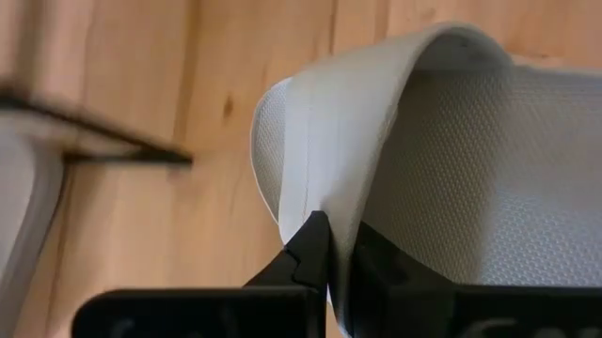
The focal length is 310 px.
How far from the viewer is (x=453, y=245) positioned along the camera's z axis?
0.135 metres

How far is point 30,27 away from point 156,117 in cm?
17.0

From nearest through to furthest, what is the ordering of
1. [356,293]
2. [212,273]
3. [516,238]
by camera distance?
[356,293]
[516,238]
[212,273]

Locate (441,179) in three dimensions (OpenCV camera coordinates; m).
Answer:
(0.063, 0.004, 0.138)

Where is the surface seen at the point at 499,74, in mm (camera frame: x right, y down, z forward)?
(85, -42, 130)

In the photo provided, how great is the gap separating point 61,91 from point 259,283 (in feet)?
1.112

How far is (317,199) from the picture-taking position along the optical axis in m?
0.112

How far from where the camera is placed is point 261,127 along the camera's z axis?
0.178 meters

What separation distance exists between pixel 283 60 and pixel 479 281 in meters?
0.219

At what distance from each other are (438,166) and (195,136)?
205 mm

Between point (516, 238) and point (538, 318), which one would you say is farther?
point (516, 238)

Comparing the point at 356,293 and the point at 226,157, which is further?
the point at 226,157

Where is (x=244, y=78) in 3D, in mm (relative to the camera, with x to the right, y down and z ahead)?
(-52, -83, 268)

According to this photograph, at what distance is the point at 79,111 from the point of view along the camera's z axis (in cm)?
28.7

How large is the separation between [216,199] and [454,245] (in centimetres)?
18.8

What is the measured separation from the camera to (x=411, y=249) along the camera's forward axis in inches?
5.54

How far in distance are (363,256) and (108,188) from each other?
10.90 inches

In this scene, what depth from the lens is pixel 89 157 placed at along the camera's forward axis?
279 millimetres

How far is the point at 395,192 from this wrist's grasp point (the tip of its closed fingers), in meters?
0.048

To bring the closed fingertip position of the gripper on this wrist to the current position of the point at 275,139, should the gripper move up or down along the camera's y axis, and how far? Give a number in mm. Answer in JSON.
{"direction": "up", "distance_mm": 37}

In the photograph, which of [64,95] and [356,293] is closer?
[356,293]

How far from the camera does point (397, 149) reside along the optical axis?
5.60 inches

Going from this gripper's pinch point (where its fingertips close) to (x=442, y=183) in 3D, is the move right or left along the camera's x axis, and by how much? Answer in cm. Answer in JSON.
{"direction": "right", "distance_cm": 5.3}

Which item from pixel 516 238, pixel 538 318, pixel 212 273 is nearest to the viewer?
pixel 538 318

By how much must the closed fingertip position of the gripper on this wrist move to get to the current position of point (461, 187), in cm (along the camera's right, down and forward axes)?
(6.0, -1.2, 2.6)

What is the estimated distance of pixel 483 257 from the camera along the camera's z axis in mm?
130

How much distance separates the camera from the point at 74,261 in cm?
27.0
